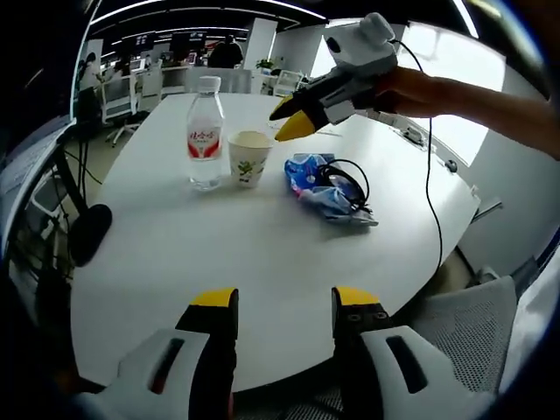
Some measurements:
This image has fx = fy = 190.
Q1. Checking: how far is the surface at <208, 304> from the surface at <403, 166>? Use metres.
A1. roughly 0.789 metres

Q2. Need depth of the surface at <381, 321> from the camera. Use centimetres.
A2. roughly 6.5 centimetres

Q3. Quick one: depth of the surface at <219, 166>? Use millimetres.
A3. roughly 268 millimetres

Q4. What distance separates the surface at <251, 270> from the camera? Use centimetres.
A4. roughly 20.2 centimetres

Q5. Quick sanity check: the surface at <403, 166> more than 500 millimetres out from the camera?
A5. yes

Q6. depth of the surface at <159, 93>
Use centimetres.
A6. roughly 158.7 centimetres

